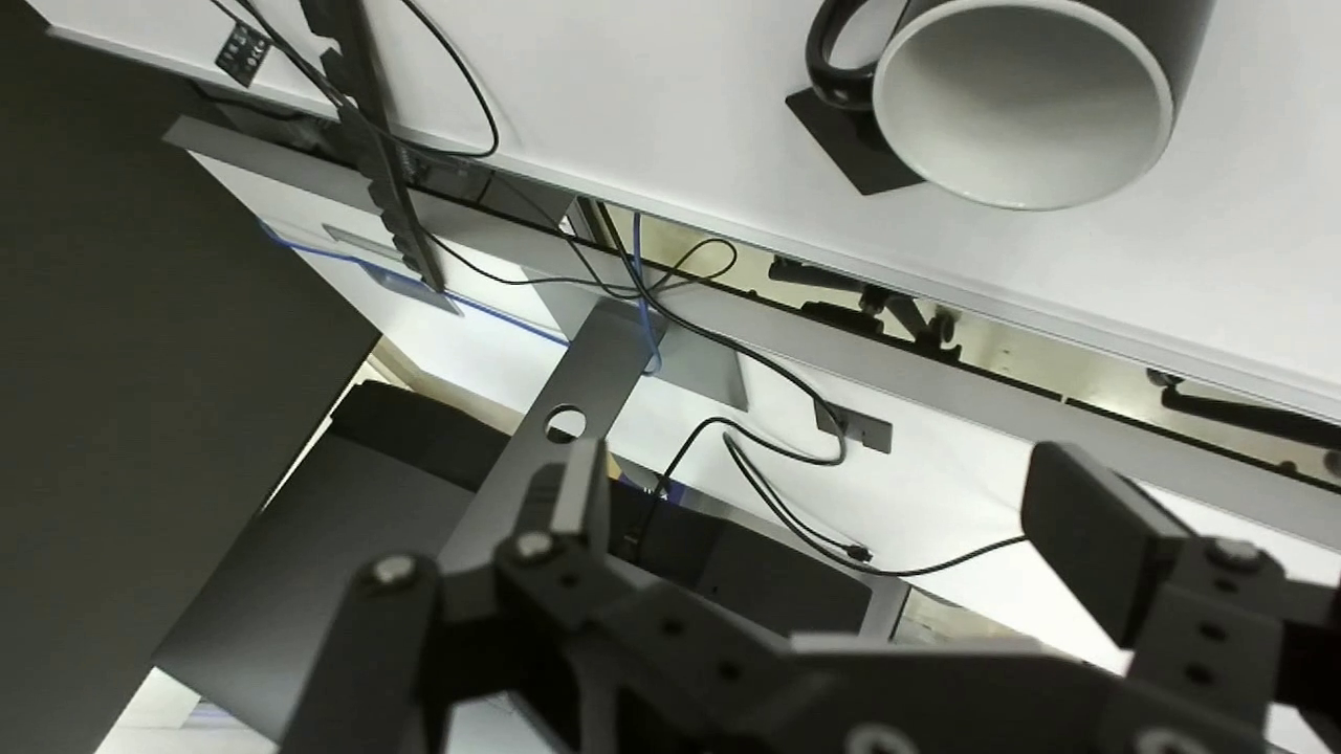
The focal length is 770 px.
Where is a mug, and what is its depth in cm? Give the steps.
Location: (1027, 104)
Opposite edges: (830, 104), (1181, 104)
Apparent size = 1181 - 830 = 351 px
True size ~ 11.1 cm
Depth = focal length * true size / apparent size = 770 * 11.1 / 351 = 24.4 cm
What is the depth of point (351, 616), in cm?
9.8
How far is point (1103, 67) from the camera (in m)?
0.202
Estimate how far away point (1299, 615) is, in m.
0.111
